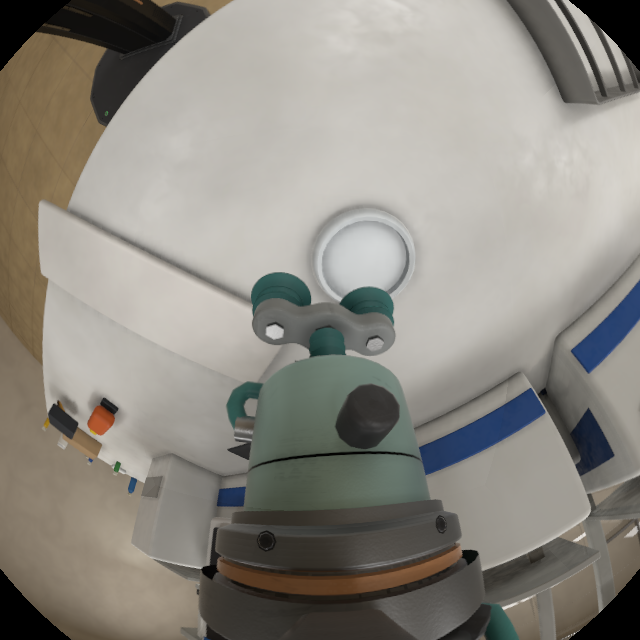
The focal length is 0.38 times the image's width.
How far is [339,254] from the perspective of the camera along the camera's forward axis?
0.944 feet

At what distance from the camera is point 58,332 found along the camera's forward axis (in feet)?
1.159

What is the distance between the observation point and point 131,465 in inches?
36.26

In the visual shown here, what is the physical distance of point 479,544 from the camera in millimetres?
264

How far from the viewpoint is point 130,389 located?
0.464 m

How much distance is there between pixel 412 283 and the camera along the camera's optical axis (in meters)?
0.322

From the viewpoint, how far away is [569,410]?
394 millimetres

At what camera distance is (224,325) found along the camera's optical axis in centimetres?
33.3

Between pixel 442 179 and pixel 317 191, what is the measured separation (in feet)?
0.505

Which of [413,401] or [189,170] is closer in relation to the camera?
[189,170]

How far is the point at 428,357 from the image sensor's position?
412 mm

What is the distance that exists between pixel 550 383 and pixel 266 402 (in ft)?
2.821

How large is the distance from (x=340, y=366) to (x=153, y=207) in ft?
1.060

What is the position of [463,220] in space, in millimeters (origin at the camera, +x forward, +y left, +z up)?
(266, -190, 132)

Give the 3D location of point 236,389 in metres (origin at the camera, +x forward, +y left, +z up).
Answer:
(0.078, 0.029, -0.024)

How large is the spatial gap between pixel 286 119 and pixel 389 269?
22.0 cm

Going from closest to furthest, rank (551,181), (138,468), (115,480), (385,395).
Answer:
(385,395), (551,181), (138,468), (115,480)

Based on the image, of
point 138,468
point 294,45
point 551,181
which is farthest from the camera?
point 138,468

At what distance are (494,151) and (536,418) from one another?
534 millimetres

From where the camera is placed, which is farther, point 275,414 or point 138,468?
point 138,468

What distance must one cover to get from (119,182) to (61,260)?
0.650 feet

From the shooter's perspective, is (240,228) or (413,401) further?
(413,401)

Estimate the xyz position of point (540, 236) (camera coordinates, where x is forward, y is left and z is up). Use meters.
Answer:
(0.268, -0.362, 0.137)
